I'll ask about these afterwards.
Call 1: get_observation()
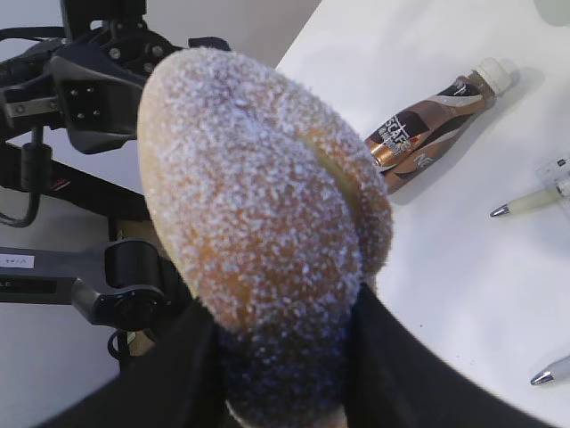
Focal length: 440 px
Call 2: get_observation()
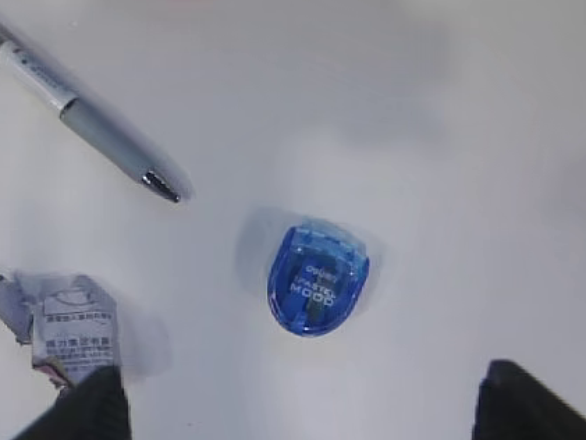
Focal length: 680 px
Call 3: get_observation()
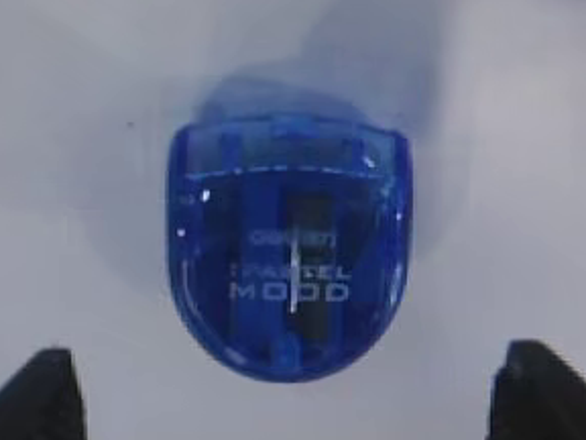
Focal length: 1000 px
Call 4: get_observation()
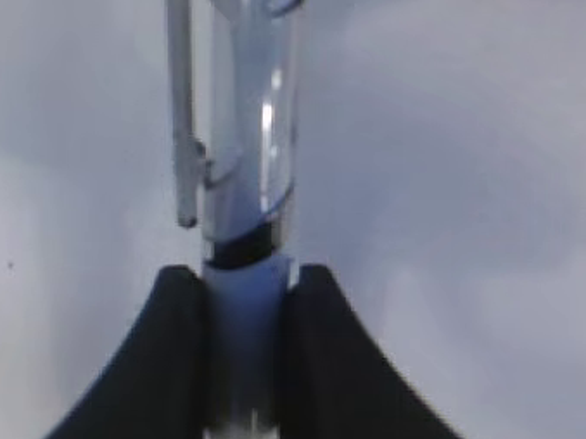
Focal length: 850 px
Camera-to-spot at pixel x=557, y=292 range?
6.5 inches.
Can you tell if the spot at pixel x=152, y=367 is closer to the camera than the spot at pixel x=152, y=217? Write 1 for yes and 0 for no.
1
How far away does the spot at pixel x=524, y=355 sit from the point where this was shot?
6.8 inches.
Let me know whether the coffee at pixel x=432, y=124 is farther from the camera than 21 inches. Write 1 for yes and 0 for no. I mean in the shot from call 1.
0
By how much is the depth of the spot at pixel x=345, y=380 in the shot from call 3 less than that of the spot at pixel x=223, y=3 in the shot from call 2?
4.0 inches.
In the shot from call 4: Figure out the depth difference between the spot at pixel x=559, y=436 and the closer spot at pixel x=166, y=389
3.8 inches.
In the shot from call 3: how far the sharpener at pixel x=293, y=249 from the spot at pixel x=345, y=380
1.6 inches.
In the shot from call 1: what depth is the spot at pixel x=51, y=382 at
70.9 inches.
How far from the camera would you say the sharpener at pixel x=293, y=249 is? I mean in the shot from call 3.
5.7 inches.
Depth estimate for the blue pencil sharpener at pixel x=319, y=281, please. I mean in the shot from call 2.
10.5 inches.
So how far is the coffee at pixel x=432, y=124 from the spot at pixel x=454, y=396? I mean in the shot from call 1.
14.7 inches.
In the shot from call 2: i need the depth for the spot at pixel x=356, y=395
11.3 inches.
